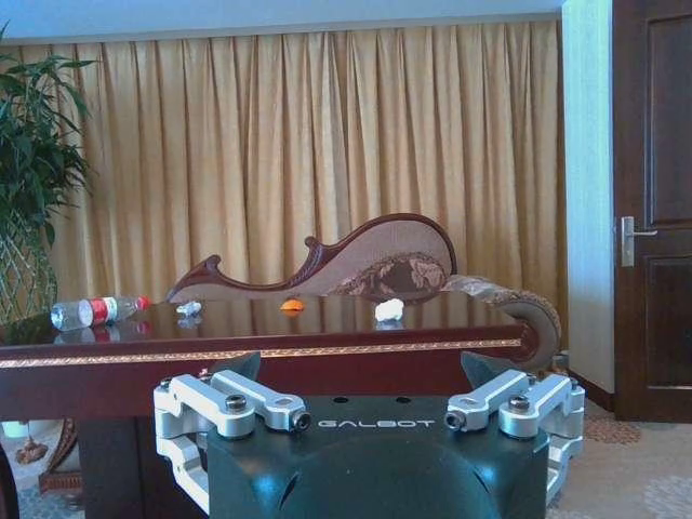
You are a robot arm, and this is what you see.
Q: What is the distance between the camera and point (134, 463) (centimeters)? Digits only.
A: 126.2
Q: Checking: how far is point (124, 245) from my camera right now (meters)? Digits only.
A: 2.950
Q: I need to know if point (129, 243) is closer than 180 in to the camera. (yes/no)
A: yes
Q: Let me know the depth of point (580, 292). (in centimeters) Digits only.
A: 242.5
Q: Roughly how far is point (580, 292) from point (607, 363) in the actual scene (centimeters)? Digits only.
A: 43.4
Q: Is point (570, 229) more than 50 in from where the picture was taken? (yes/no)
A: yes
